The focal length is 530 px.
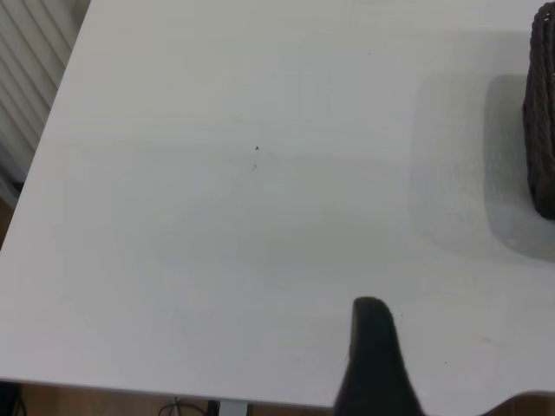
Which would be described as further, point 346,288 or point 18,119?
point 18,119

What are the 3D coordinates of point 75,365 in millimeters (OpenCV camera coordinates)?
(-162, 118, 420)

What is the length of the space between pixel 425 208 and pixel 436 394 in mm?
157

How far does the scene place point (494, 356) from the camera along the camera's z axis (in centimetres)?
41.2

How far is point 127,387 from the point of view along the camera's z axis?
41.1 centimetres

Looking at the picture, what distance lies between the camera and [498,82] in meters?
0.53

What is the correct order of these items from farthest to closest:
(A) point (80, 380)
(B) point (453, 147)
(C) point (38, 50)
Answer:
(C) point (38, 50)
(B) point (453, 147)
(A) point (80, 380)

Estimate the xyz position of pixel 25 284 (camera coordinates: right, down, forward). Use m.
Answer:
(-0.217, 0.059, 0.452)

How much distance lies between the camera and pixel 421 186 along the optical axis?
0.48 meters

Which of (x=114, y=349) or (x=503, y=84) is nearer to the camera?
(x=114, y=349)

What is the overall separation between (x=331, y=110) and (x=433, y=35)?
144 millimetres

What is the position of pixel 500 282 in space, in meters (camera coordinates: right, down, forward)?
(0.178, 0.056, 0.438)

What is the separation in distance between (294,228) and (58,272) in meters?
0.20

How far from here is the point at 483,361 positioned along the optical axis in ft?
1.35

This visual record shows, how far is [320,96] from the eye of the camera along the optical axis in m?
0.53

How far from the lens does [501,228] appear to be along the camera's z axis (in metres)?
0.46

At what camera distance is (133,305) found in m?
0.44

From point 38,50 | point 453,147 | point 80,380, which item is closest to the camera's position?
point 80,380

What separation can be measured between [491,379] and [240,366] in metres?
0.19

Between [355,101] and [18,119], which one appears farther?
[18,119]

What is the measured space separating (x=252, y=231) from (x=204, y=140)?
0.11m

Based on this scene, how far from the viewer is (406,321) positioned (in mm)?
425

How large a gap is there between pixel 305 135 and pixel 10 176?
691 mm
